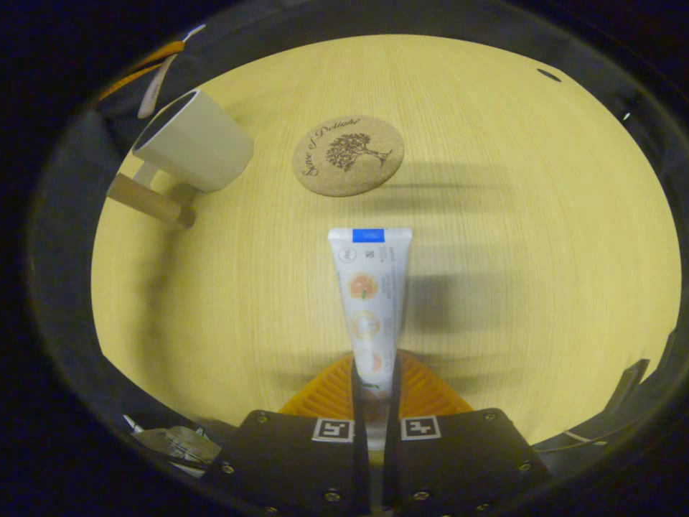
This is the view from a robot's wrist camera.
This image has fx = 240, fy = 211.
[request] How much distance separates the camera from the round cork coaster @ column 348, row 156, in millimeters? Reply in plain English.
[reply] It's about 168 mm away.
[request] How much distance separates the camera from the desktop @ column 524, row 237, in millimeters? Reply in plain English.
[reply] It's 129 mm away.
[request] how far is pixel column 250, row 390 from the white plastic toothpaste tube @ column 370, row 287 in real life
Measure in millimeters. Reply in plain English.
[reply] Somewhere around 167 mm.
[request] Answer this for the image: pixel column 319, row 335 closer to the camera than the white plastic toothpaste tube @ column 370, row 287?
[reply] No.
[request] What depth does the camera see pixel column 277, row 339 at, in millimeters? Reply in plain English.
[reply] That's 164 mm.
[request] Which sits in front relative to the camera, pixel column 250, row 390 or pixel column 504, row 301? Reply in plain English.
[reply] Pixel column 504, row 301 is closer to the camera.
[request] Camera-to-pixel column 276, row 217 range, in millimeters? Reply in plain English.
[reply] Estimated at 180 mm.
